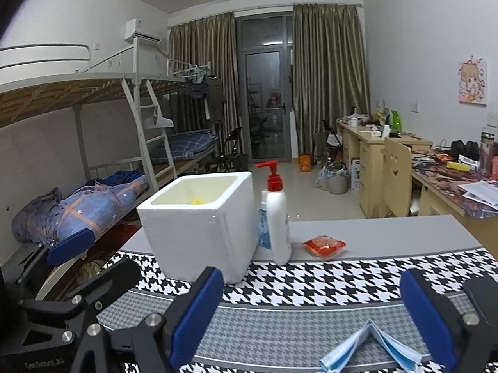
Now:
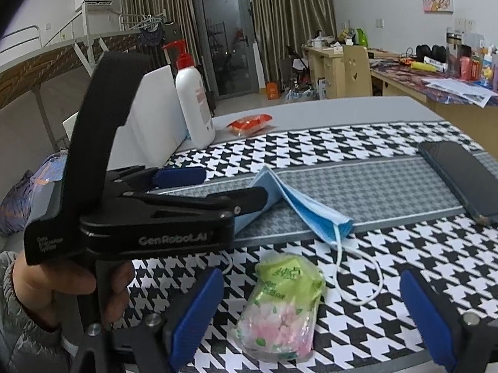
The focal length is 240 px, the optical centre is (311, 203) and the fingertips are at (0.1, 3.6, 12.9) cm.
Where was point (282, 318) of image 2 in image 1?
out of view
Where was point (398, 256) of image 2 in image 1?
out of view
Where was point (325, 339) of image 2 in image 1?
out of view
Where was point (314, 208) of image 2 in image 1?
[399, 349]
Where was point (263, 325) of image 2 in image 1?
out of view
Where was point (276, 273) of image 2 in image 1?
out of view
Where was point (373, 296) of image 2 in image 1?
out of view
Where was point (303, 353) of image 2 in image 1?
out of view
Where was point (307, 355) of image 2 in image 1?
out of view
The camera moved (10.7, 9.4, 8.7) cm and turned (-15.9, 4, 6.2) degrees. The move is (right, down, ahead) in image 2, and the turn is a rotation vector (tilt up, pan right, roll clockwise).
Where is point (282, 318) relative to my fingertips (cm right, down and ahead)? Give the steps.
Same point in image 1: out of view, so can't triangulate
Estimated depth ≈ 13.7 cm
Right of the camera ≈ -1.8 cm
Down from the camera ≈ 7.2 cm
Offset = (right, down, depth) - fingertips = (-1.8, 7.2, 13.7) - (0.1, 3.6, 12.9) = (-1.9, 3.6, 0.8) cm
Between the fingers? no
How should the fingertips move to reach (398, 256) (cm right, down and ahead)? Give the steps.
Same point in image 1: out of view, so can't triangulate
Estimated depth ≈ 18.9 cm
Right of the camera ≈ 7.4 cm
Down from the camera ≈ 4.4 cm
Offset = (right, down, depth) - fingertips = (7.4, 4.4, 18.9) - (0.1, 3.6, 12.9) = (7.3, 0.8, 6.0) cm
Between the fingers? no
